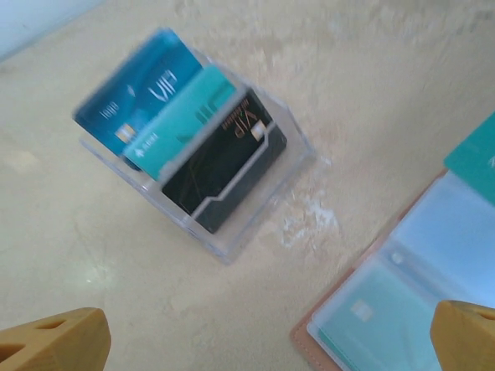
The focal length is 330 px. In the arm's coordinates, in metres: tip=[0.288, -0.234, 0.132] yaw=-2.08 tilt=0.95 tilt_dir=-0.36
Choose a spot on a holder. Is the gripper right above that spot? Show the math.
Holder: at (334, 352)
Going straight down, the gripper lands at: (306, 342)
Offset right in the picture ≈ 0.015 m
Offset up in the picture ≈ -0.005 m
Picture right, in the arm's axes = (cos(yaw), sin(yaw)) = (cos(-2.08), sin(-2.08)) = (-0.487, -0.873)
Picture up, in the arm's axes = (-sin(yaw), cos(yaw)) = (0.873, -0.487)
Move = offset right × picture right + offset up × picture up = 0.015 × (-0.487, -0.873) + (-0.005) × (0.873, -0.487) = (-0.012, -0.011) m
Target = tip + move = (0.288, -0.234) + (-0.012, -0.011) = (0.276, -0.245) m
Distance to move = √((-0.012)² + (-0.011)²) = 0.016 m
Lined up (within 0.02 m)? 0.016 < 0.02, so yes
